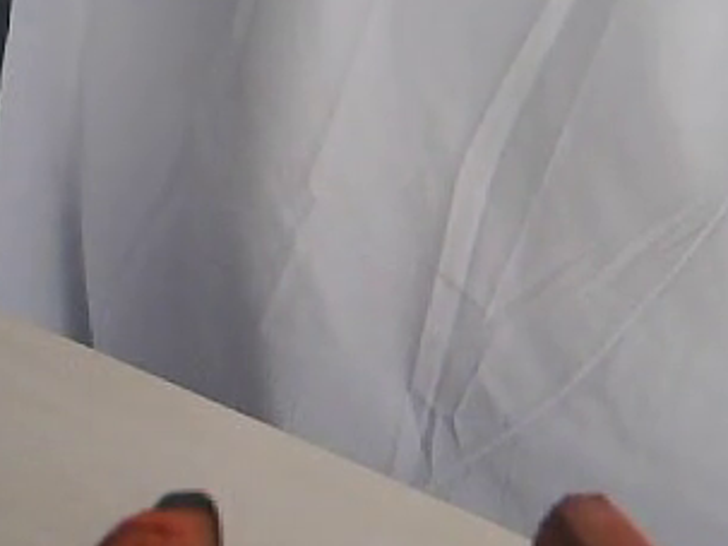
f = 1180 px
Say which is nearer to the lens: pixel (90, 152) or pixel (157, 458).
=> Pixel (157, 458)
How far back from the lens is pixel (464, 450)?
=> 74 cm
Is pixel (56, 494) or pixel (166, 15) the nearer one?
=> Pixel (56, 494)
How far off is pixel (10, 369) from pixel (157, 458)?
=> 8 cm
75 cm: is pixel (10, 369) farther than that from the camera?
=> Nope
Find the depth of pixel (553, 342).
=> 71 cm
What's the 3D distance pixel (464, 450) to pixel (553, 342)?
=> 9 cm
